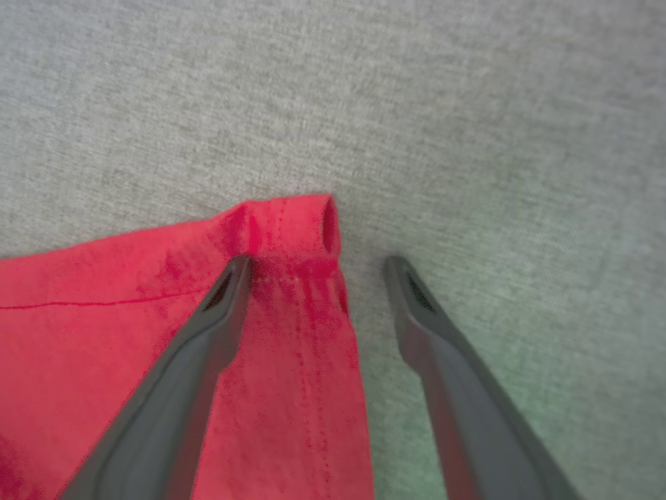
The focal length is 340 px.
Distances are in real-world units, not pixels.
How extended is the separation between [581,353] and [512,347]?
0.057 ft

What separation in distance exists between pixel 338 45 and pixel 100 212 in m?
0.085

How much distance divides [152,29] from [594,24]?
0.386ft

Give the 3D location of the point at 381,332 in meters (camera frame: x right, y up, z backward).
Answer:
(0.013, -0.023, -0.095)

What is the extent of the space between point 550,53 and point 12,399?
19.9cm

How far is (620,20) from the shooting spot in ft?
0.270

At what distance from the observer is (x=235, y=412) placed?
10.4 cm

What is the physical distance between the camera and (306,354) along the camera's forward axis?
0.322 ft

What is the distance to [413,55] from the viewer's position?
0.087 meters

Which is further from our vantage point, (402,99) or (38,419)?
(38,419)

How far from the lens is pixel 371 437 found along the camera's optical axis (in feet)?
0.328

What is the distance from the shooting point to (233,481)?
10.7 cm

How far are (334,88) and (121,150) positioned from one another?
66 millimetres

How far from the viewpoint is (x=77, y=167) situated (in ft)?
0.328

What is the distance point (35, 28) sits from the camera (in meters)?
0.098

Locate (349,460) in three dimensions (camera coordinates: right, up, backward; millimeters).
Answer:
(5, -62, -100)

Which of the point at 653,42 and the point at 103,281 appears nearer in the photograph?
the point at 653,42

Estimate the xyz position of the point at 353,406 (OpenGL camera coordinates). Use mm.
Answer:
(6, -45, -98)

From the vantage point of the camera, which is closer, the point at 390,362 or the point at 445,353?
the point at 445,353

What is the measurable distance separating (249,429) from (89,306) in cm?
6.4

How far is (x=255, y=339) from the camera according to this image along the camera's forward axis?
99 mm
